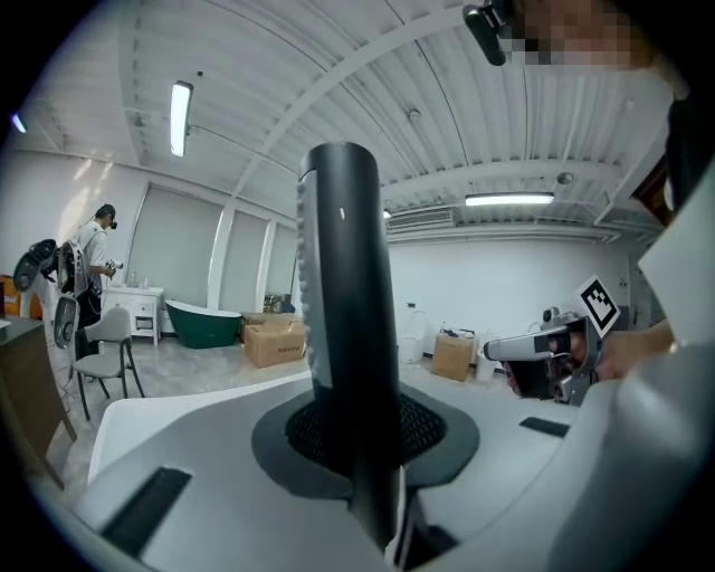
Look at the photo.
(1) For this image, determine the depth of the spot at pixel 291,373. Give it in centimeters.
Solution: 200.0
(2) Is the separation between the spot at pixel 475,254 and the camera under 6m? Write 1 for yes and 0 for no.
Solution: 1
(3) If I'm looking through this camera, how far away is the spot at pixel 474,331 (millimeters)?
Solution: 2824
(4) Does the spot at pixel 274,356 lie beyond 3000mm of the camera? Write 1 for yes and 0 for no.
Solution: 0
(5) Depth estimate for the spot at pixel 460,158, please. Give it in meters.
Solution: 1.570
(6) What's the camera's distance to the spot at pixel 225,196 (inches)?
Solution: 97.9
